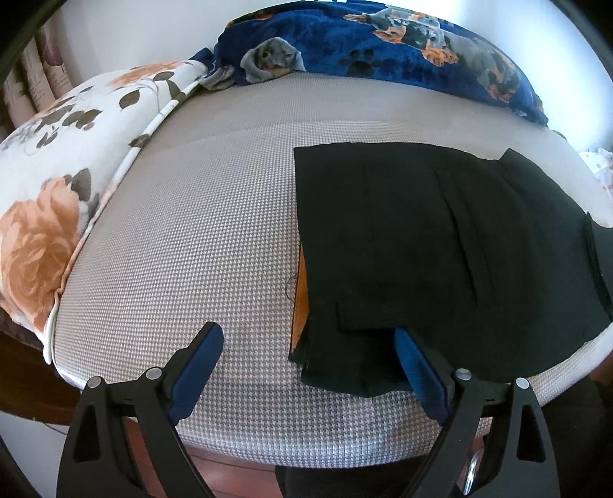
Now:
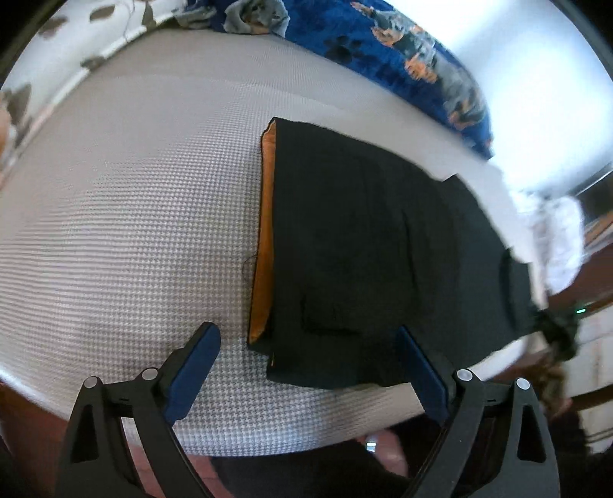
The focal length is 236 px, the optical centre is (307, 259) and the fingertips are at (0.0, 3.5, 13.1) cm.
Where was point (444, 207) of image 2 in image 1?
[499, 187]
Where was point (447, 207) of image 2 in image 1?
[502, 186]
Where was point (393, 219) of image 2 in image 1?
[436, 211]
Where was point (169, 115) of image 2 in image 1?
[214, 170]
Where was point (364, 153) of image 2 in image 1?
[396, 154]
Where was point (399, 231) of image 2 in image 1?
[443, 222]
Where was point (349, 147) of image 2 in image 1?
[376, 153]
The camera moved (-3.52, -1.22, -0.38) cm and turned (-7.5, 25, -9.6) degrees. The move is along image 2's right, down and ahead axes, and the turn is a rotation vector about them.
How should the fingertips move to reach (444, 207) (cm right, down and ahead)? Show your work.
Same point in image 1: (499, 187)
Lens distortion: too large to triangulate
Depth ≈ 21.5 cm
Right of the camera ≈ 14.4 cm
Down from the camera ≈ -5.5 cm
From the fingertips = (right, down, depth) − fingertips = (14.4, -5.5, 21.5) − (0.0, 3.5, 13.1) = (14.4, -9.0, 8.4) cm
Would the fingertips close on that exact spot? no
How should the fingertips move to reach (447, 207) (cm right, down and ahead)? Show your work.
Same point in image 1: (502, 186)
Lens distortion: too large to triangulate
Depth ≈ 21.8 cm
Right of the camera ≈ 15.0 cm
Down from the camera ≈ -5.6 cm
From the fingertips = (right, down, depth) − fingertips = (15.0, -5.6, 21.8) − (0.0, 3.5, 13.1) = (15.0, -9.1, 8.7) cm
Would the fingertips close on that exact spot? no
